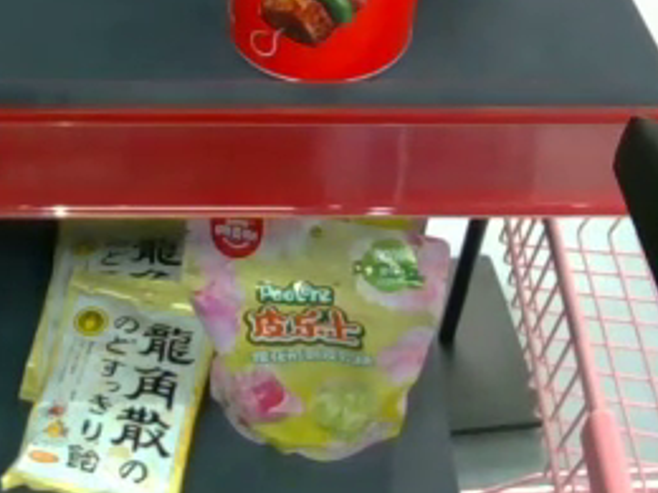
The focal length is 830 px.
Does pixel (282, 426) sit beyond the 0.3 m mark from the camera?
Yes.
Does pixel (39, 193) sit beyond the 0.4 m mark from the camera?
No.
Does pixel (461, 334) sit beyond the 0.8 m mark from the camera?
Yes.
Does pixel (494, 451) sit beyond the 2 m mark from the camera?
No.
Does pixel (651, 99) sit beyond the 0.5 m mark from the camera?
No.
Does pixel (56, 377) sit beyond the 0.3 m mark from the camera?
Yes.
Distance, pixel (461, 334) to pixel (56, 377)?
0.724 m.
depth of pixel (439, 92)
0.288 m.
